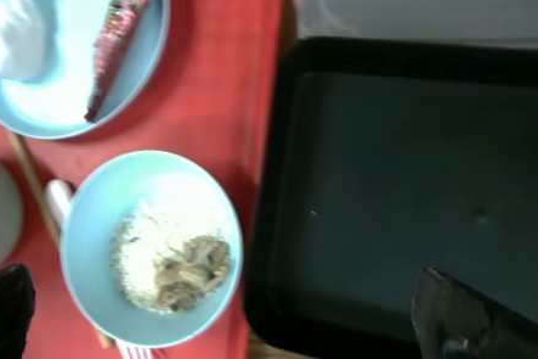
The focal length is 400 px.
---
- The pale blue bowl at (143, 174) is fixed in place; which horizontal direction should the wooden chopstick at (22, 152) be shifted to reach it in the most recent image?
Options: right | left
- right
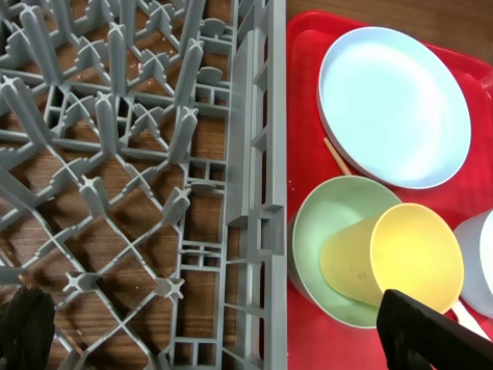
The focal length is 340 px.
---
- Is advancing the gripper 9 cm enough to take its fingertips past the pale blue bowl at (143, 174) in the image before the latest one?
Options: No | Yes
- No
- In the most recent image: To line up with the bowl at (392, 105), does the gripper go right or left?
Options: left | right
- right
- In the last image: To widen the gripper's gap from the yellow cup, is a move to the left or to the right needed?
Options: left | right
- left
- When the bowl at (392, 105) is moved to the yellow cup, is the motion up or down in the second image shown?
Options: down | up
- down
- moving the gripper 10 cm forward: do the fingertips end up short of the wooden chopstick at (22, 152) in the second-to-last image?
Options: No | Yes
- Yes
